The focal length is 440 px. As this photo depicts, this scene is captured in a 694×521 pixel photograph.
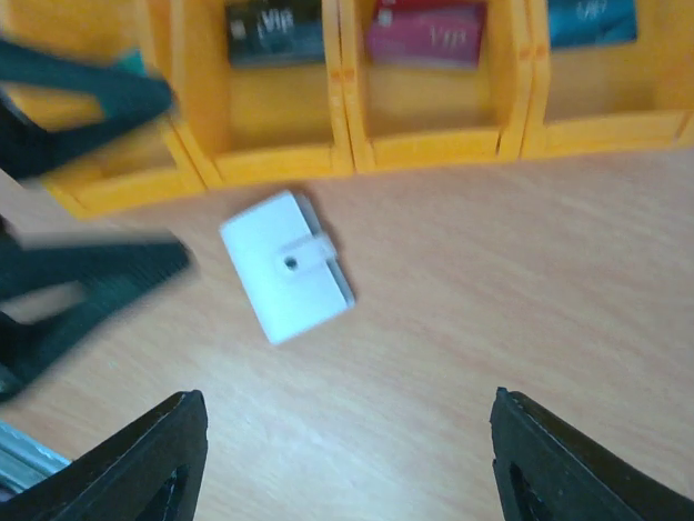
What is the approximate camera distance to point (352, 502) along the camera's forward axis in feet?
1.174

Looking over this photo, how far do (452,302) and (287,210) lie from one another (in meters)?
0.151

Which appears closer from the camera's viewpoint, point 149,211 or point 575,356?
point 575,356

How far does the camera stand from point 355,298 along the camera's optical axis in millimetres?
361

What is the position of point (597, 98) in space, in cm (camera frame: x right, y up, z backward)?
(19.7, 12.7, -33.9)

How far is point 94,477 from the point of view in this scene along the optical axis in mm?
58

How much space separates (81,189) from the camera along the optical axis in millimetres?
349

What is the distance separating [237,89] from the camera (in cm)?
37.6

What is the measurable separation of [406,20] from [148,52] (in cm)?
19.8

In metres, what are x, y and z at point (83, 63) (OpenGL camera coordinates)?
(-0.083, 0.062, -0.136)

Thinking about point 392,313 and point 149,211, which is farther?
point 149,211

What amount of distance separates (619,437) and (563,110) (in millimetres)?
257

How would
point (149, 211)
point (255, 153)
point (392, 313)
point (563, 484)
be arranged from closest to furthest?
point (563, 484) < point (255, 153) < point (392, 313) < point (149, 211)

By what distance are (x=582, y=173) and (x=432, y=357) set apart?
0.186 m

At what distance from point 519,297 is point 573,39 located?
0.681ft

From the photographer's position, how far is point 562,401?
33.8 cm

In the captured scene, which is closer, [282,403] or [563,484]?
[563,484]

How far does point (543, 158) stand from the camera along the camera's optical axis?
314 mm

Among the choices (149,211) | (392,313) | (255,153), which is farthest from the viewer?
(149,211)

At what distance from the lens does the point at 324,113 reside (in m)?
0.367

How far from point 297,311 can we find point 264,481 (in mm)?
152

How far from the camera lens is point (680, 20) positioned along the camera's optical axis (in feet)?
0.973

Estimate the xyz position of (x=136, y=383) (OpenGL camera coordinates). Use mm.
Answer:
(-188, -110, -386)
